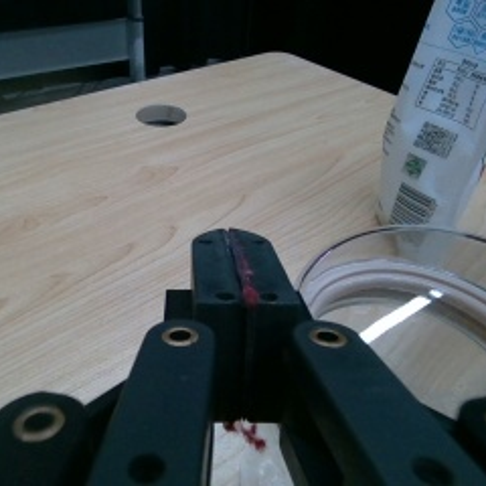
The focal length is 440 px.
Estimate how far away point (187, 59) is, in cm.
205.0
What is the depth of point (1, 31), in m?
1.50
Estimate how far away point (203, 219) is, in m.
0.31
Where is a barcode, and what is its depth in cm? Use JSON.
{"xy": [416, 207], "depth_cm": 26.4}
